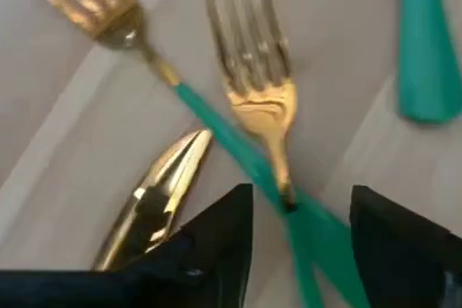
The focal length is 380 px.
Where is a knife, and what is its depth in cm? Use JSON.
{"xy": [142, 225], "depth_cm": 12.3}
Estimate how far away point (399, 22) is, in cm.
12.6
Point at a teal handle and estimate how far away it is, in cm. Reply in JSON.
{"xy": [432, 96], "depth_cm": 12.0}
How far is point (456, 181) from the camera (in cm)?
11.7
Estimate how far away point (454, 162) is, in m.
0.118
